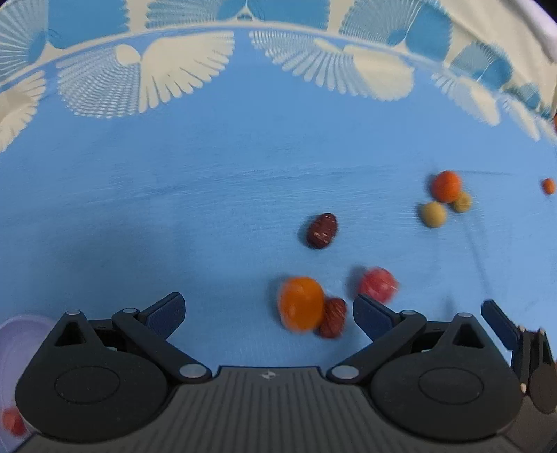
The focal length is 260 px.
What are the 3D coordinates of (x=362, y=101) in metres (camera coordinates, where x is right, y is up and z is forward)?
(0.117, 0.167, 0.285)

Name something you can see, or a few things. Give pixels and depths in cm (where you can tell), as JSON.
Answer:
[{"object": "orange fruit", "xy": [301, 303], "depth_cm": 17.1}, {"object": "pink-red fruit", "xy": [378, 284], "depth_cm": 18.6}, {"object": "red fruit", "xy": [12, 420]}, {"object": "dark red date", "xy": [332, 317], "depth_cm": 18.0}]

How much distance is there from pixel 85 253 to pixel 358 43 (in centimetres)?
48.9

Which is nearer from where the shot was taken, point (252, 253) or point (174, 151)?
point (252, 253)

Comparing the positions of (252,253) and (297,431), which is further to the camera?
(252,253)

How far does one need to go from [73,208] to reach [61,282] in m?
0.072

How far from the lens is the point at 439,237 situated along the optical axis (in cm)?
23.2

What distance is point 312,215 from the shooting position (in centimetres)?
22.2

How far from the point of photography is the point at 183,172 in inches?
8.74

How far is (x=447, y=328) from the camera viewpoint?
2.90 inches

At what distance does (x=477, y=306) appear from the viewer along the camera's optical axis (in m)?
0.208

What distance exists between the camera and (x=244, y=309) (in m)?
0.188

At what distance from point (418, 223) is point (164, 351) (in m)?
0.253

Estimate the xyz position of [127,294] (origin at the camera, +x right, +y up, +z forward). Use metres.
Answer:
(-0.114, -0.050, 0.180)

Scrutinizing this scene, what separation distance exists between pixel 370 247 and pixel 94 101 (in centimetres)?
35.9

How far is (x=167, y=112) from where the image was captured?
0.244 meters

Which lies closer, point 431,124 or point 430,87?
point 431,124

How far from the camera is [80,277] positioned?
177 mm
